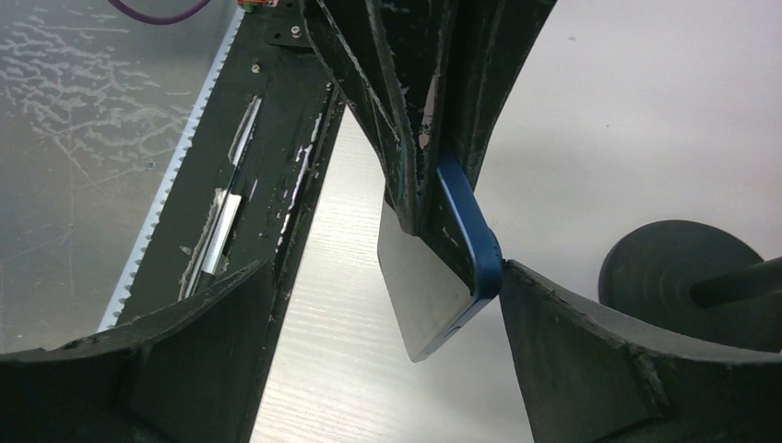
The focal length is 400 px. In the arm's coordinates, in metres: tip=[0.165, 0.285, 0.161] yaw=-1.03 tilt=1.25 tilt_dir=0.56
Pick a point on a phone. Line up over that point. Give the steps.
Phone: at (432, 291)
Going straight down, the gripper lands at: (392, 287)
Offset right in the image ≈ 0.017 m
Offset up in the image ≈ -0.010 m
Image right, in the arm's axes = (cos(yaw), sin(yaw)) = (cos(-1.03), sin(-1.03)) = (0.515, -0.857)
Image up, in the arm's axes = (-sin(yaw), cos(yaw)) = (0.857, 0.515)
Move = offset right · image right + offset up · image up = 0.017 · (0.515, -0.857) + (-0.010) · (0.857, 0.515) = (0.000, -0.020) m
Target = tip + move = (0.165, 0.285) + (0.000, -0.020) = (0.165, 0.265) m
Distance to move = √(0.000² + (-0.020)²) = 0.02000 m
Lined up before the move (within 0.02 m)? 0.02000 ≥ 0.02, so no
